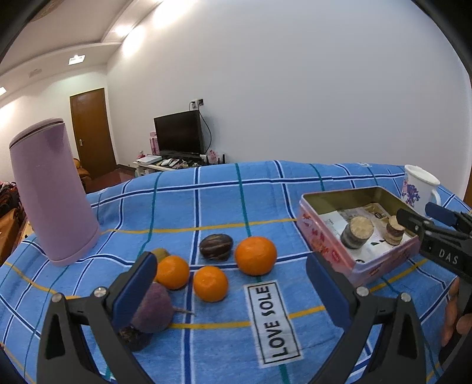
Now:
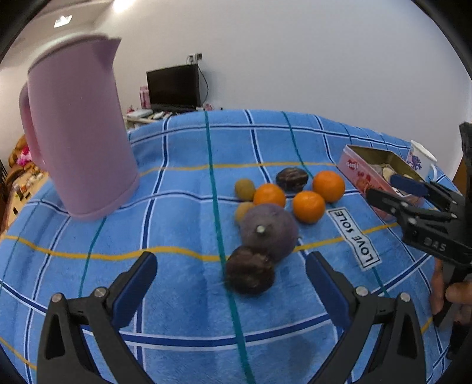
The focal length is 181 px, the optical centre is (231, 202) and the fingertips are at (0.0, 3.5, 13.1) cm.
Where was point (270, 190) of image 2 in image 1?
[171, 262]
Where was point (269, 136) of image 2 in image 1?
[213, 195]
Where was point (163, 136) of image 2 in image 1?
[121, 198]
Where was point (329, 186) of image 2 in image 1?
[248, 256]
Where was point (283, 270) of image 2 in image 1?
[158, 342]
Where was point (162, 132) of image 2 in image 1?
[120, 195]
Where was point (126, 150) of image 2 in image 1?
[87, 212]
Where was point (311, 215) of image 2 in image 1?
[205, 294]
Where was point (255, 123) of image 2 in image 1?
[201, 182]
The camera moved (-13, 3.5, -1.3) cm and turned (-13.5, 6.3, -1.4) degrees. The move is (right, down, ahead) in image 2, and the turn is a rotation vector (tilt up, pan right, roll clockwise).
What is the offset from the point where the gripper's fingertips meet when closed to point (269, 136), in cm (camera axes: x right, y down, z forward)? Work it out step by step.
In image 1: (213, 195)
Lens distortion: small
With the camera's turn undone = (213, 195) rotated by (13.5, -6.3, 1.4) degrees = (192, 150)
Shift in x = 192 - 269 = -77 px
Pixels from centre = 192 - 231 = -39 px
Depth = (focal length * move right - pixels from centre * move ahead) / shift = (181 * (-13) - (-39) * (-1.3)) / (-77) = (-2353 - 50.7) / (-77) = -2403.7 / (-77) = 31.2 cm
Right of the camera ≈ 7.0 cm
Down from the camera ≈ -12.1 cm
Offset = (right, down, depth) - fingertips = (7.0, -12.1, 31.2) - (0.0, 3.5, 13.1) = (7.0, -15.6, 18.1) cm
Between the fingers? no
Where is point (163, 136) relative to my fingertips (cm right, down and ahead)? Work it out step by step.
In image 1: (121, 198)
Lens distortion: too large to triangulate
Depth ≈ 28.6 cm
Right of the camera ≈ -11.9 cm
Down from the camera ≈ -11.6 cm
Offset = (right, down, depth) - fingertips = (-11.9, -11.6, 28.6) - (0.0, 3.5, 13.1) = (-11.9, -15.1, 15.5) cm
Between the fingers? no
